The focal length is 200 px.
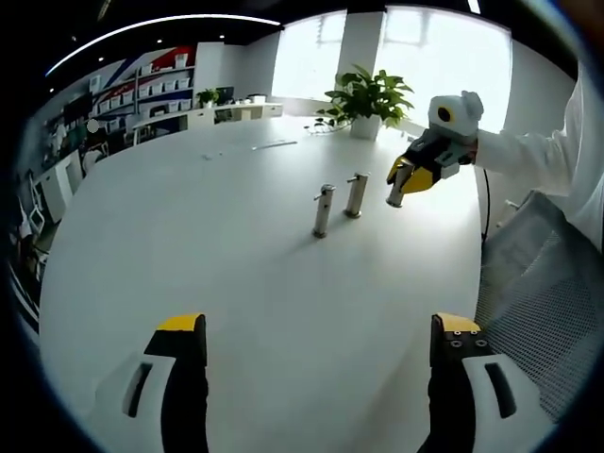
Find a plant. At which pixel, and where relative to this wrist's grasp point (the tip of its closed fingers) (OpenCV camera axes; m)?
(368,99), offset (0.232, -0.630, 0.597)

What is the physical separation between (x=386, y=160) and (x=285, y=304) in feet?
1.853

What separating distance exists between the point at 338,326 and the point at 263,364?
0.068 metres

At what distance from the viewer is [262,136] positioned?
630mm

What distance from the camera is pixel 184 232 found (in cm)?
21.1

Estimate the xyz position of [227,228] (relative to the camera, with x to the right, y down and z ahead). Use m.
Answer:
(-0.106, -0.003, 0.229)

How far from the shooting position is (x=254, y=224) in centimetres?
24.3

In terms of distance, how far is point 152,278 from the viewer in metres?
0.151

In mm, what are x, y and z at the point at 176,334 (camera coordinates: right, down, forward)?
(-67, 50, 70)

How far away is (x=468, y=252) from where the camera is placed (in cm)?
25.6

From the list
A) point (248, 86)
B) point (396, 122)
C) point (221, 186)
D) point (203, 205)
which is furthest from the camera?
point (248, 86)

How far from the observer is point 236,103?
2.882 meters

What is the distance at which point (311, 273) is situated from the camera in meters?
0.194

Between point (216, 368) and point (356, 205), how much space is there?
0.820 feet

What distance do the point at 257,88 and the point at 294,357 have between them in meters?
5.174

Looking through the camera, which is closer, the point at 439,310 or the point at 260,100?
the point at 439,310

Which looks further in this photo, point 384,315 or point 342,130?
point 342,130

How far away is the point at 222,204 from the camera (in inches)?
10.55
